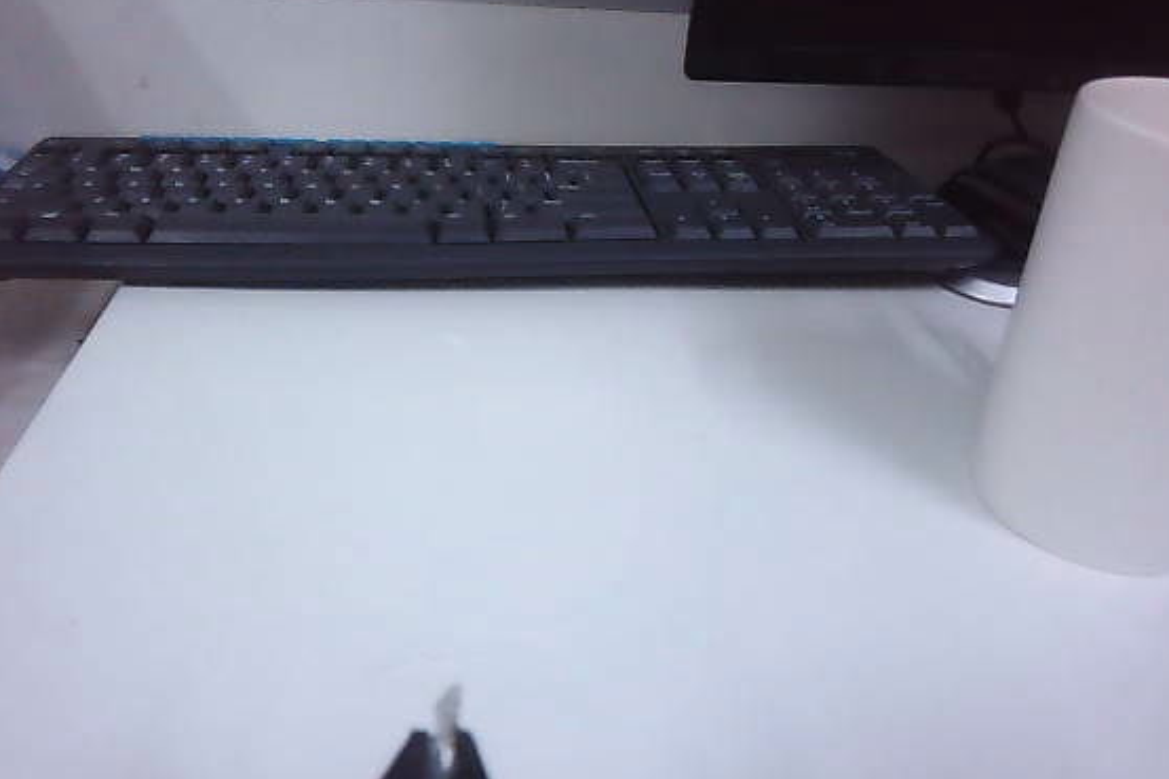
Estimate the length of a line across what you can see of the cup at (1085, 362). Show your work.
Physical size ≈ 13.3 cm
Endpoints: (1085, 87), (1085, 562)
Size in pixels = 562 - 87 = 475 px
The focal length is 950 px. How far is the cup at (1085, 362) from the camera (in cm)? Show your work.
Depth = focal length * physical size / size in pixels = 950 * 13.3 / 475 = 26.6 cm
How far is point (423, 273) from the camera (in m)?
0.398
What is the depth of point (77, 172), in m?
0.440
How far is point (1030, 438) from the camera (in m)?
0.280
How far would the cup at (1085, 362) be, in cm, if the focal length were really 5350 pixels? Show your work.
Depth = focal length * physical size / size in pixels = 5350 * 13.3 / 475 = 149.8 cm
